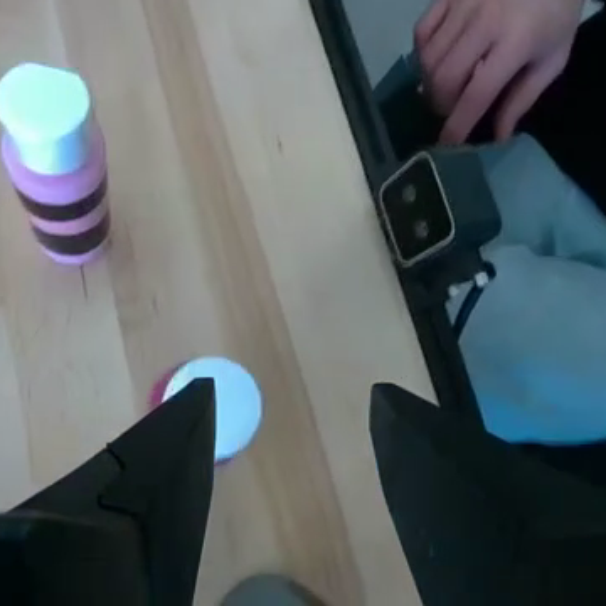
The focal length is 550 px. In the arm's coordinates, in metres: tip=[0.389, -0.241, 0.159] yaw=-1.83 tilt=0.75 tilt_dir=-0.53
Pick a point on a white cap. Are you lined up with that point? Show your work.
White cap: at (238, 404)
Spot straight below the gripper: (248, 431)
Gap right in the image ≈ -0.003 m
Gap up in the image ≈ 0.007 m
Image right, in the arm's axes = (cos(yaw), sin(yaw)) = (cos(-1.83), sin(-1.83)) = (-0.256, -0.967)
Image up, in the arm's axes = (-sin(yaw), cos(yaw)) = (0.967, -0.256)
Move = gap right * image right + gap up * image up = -0.003 * (-0.256, -0.967) + 0.007 * (0.967, -0.256) = (0.008, 0.001) m
Goal = tip + move = (0.389, -0.241) + (0.008, 0.001) = (0.397, -0.240) m
Length of the move = sqrt(0.008^2 + 0.001^2) = 0.008 m
Lined up (within 0.02 m)? 0.008 < 0.02, so yes
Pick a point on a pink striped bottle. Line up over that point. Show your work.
Pink striped bottle: at (51, 164)
Spot straight below the gripper: (248, 431)
Gap right in the image ≈ -0.061 m
Gap up in the image ≈ 0.080 m
Image right, in the arm's axes = (cos(yaw), sin(yaw)) = (cos(-1.83), sin(-1.83)) = (-0.256, -0.967)
Image up, in the arm's axes = (-sin(yaw), cos(yaw)) = (0.967, -0.256)
Move = gap right * image right + gap up * image up = -0.061 * (-0.256, -0.967) + 0.080 * (0.967, -0.256) = (0.093, 0.039) m
Goal = tip + move = (0.389, -0.241) + (0.093, 0.039) = (0.482, -0.202) m
Length of the move = sqrt(0.093^2 + 0.039^2) = 0.101 m
Lined up to begin with (within 0.02 m)? 0.101 >= 0.02, so no
